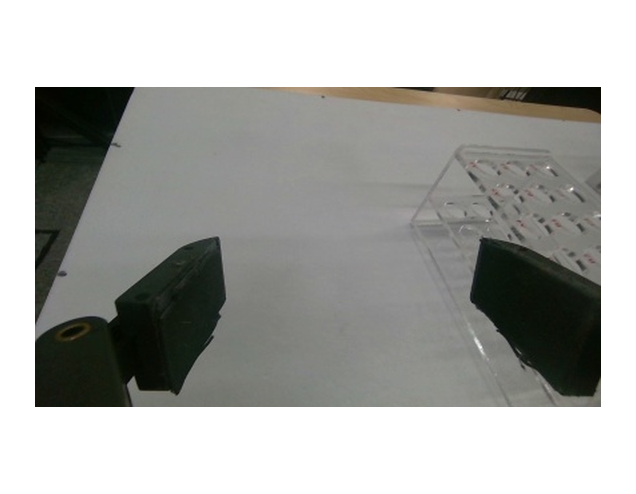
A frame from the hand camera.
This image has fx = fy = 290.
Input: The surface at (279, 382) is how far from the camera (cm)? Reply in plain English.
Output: In this image, the depth of the surface at (279, 382) is roughly 14.4 centimetres.
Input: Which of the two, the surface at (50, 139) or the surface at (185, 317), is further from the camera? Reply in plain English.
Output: Checking the surface at (50, 139) against the surface at (185, 317), the farther from the camera turns out to be the surface at (50, 139).
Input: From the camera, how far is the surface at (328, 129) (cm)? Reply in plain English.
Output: By my estimate, the surface at (328, 129) is 30.8 centimetres from the camera.
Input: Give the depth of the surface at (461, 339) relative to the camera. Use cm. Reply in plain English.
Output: In this image, the depth of the surface at (461, 339) is roughly 18.0 centimetres.
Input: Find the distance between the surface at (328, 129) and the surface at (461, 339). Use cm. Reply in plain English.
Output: Measured point to point, the surface at (328, 129) and the surface at (461, 339) are 23.7 centimetres apart.
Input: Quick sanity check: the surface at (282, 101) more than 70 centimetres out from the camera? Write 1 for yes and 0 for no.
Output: 0
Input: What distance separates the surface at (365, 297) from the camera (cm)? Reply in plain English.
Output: The surface at (365, 297) has a depth from the camera of 18.6 centimetres.
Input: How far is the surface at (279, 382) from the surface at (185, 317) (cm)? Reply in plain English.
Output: Measured in 3D, the distance from the surface at (279, 382) to the surface at (185, 317) is 9.0 centimetres.
